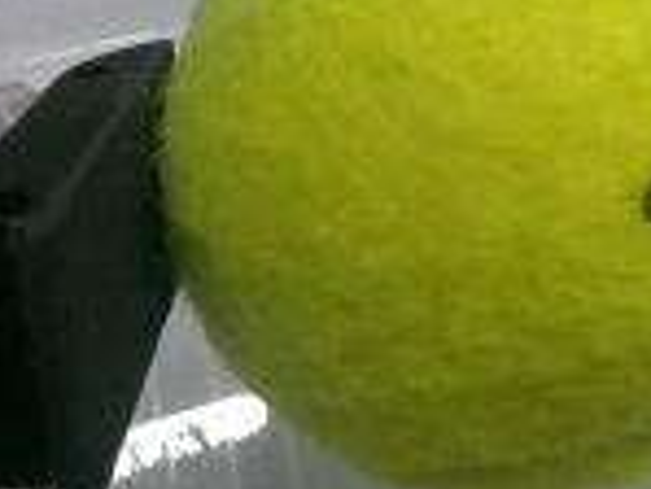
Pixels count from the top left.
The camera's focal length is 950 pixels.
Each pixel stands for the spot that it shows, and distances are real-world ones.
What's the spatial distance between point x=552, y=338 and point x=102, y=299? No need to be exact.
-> 4 cm
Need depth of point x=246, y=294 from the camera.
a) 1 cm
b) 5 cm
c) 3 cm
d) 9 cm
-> d) 9 cm
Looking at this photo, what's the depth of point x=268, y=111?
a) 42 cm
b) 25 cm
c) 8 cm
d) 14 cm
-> c) 8 cm
